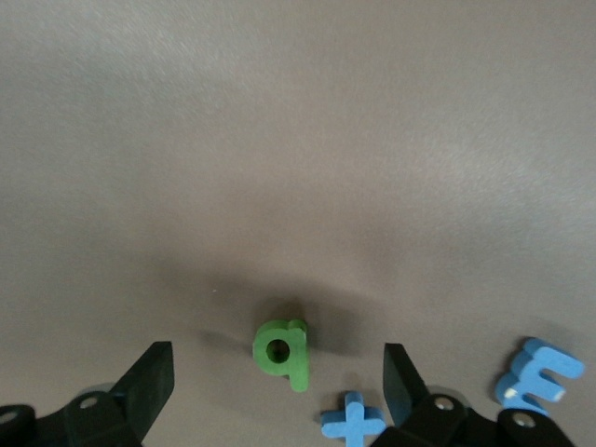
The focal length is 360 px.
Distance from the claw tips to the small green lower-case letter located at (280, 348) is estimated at 0.7 centimetres.
